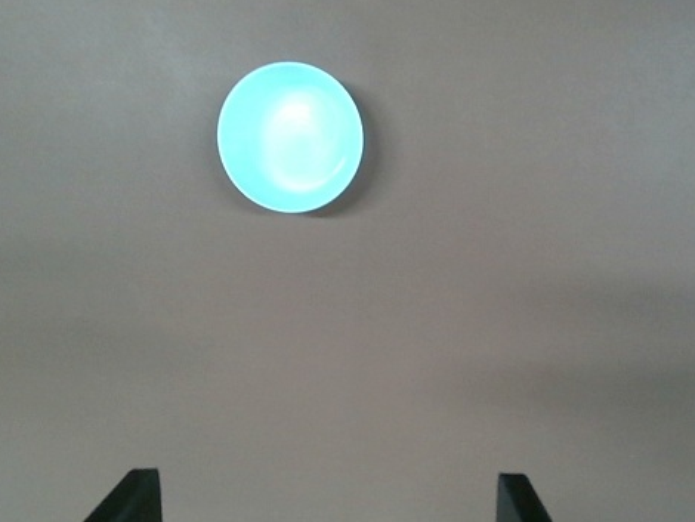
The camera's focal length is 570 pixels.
How far into the scene is point (34,250), counting from the camera? A rough figure will do.
Answer: About 22 inches
How far is point (367,266) from me, looking through this camera? A rough figure will do.
Answer: About 20 inches
Depth reading at point (584,85)? A rough figure will do.
Answer: About 19 inches
What's the z-distance of point (246,158) from the camera? A rough figure will do.
Answer: About 19 inches
Give me the range from the camera to point (525,346). A rough figure will do.
Answer: About 20 inches
What distance is point (688,99) from the camera at? A rough figure will do.
Answer: About 18 inches
How far away from the viewer does point (389,67) sit? A rough figure will do.
Answer: About 19 inches
How distant is point (525,346) from point (246,158)? A rough figure will do.
Answer: About 12 inches
